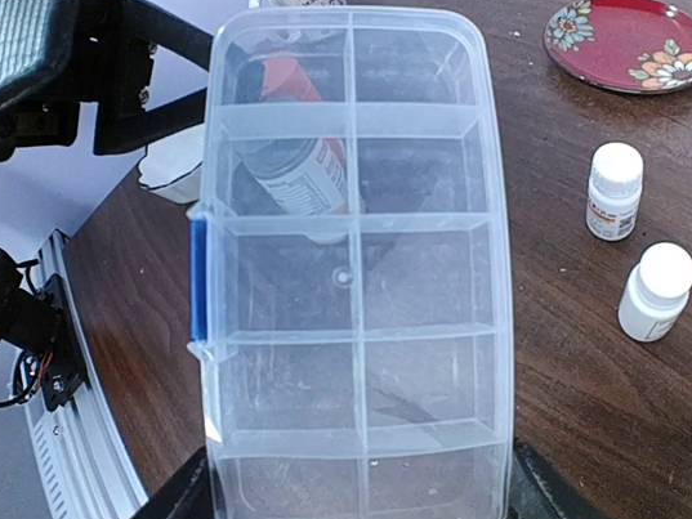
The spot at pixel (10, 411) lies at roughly 40.6 centimeters from the camera.
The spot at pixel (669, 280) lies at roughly 16.0 centimeters from the camera.
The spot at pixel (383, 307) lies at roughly 8.9 centimeters from the camera.
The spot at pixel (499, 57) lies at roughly 36.5 centimeters from the camera.
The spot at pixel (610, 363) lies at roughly 20.7 centimeters from the camera.
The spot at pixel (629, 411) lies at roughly 18.9 centimeters from the camera.
